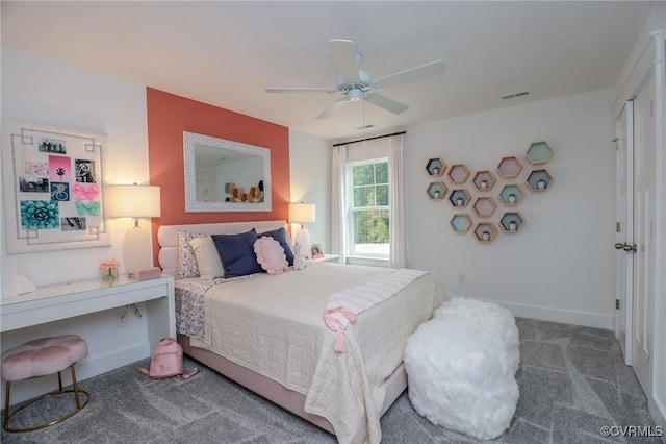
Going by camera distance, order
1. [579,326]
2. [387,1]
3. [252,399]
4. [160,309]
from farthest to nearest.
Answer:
[579,326]
[160,309]
[252,399]
[387,1]

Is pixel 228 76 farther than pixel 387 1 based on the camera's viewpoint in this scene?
Yes

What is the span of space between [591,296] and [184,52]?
454 cm

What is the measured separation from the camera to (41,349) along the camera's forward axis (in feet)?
6.61

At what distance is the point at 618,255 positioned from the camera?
121 inches

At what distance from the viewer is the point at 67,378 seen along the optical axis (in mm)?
2432

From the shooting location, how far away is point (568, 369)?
2477mm

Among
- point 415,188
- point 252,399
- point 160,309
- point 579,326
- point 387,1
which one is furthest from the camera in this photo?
point 415,188

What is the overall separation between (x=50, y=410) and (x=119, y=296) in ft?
2.70

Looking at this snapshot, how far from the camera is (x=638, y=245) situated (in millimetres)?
2408

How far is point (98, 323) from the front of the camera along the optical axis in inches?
103

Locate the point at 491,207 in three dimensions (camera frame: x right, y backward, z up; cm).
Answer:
(199, -389, 18)

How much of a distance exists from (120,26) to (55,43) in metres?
0.61

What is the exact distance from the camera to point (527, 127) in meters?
3.65

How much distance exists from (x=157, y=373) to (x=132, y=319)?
64cm

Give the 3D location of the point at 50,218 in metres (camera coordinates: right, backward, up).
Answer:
(-2.16, -2.38, 0.03)

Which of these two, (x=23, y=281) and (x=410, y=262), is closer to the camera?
(x=23, y=281)

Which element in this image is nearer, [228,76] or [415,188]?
[228,76]

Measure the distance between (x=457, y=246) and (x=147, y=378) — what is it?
3.70 metres

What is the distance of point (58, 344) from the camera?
2.09 m

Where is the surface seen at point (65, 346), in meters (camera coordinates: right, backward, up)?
(-1.78, -2.06, -0.83)

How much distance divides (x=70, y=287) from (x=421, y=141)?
13.7 ft

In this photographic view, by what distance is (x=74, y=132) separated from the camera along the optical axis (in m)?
2.49
